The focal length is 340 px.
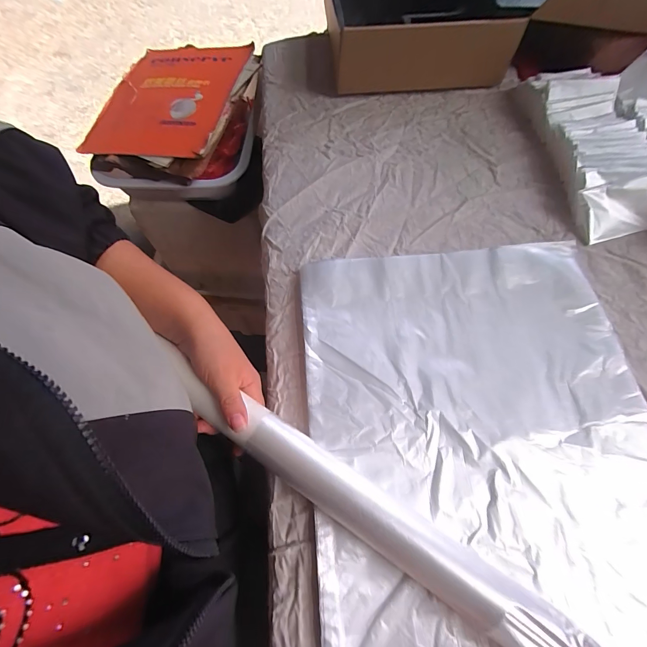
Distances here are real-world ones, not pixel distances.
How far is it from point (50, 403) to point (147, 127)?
0.607 meters

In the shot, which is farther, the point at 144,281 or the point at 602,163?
the point at 602,163

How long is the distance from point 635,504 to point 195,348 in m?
0.394

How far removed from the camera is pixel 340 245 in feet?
1.388

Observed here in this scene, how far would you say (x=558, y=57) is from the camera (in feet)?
1.762

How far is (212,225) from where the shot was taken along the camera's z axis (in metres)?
0.672

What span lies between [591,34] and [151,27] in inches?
78.15

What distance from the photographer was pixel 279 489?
12.54 inches

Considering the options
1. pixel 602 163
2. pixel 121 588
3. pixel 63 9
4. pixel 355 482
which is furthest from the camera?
pixel 63 9

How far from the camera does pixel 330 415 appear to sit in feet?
1.088

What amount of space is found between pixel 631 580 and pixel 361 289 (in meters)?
0.318

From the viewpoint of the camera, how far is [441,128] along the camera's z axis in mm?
506

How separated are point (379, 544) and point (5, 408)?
0.265 meters

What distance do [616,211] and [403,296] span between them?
27.8cm

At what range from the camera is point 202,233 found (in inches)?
27.51

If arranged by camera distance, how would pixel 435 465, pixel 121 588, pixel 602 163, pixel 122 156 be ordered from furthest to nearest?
1. pixel 122 156
2. pixel 602 163
3. pixel 435 465
4. pixel 121 588

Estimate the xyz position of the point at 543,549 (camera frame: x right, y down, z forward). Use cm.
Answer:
(17.4, 18.0, 29.8)

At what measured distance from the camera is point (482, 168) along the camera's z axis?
1.572 feet

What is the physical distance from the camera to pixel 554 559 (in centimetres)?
29.5

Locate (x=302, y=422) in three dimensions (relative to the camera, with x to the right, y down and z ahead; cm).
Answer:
(-2.2, 9.6, 34.0)

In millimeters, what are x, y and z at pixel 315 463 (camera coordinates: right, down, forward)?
(-8, 114, 287)

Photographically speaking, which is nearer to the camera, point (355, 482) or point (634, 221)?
point (355, 482)

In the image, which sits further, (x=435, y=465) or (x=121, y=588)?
(x=435, y=465)
